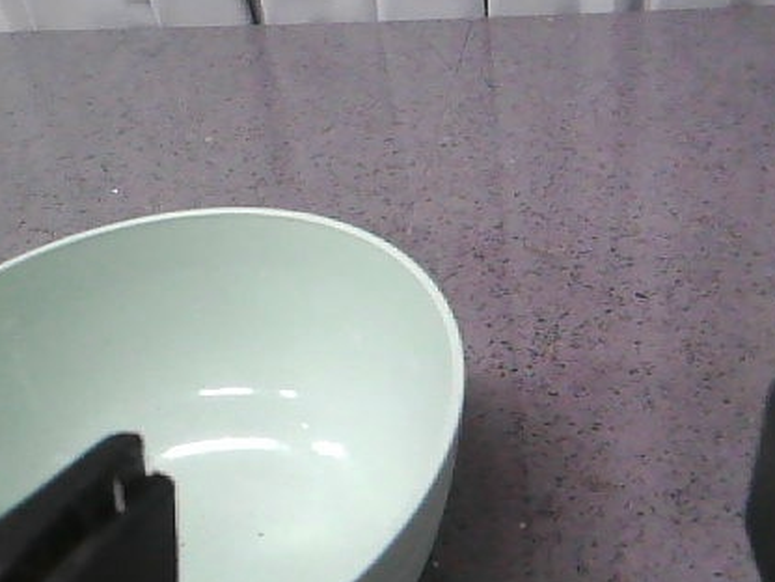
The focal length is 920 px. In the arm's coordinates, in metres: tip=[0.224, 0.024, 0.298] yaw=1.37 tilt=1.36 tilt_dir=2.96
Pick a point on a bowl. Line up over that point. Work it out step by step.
Bowl: pixel (280, 355)
Spot straight below the gripper: below the image
Error right in the image ≈ -0.083 m
Error up in the image ≈ 0.201 m
Image right, in the arm's axes = (cos(yaw), sin(yaw)) = (cos(1.37), sin(1.37)) = (0.199, 0.980)
Image up, in the arm's axes = (-sin(yaw), cos(yaw)) = (-0.980, 0.199)
Move = error right × image right + error up × image up = -0.083 × (0.199, 0.980) + 0.201 × (-0.980, 0.199) = (-0.213, -0.041) m
New position = tip + move = (0.224, 0.024) + (-0.213, -0.041) = (0.011, -0.017) m
Distance to move = √((-0.213)² + (-0.041)²) = 0.217 m
Lined up before moving (within 0.02 m)? 0.217 ≥ 0.02, so no
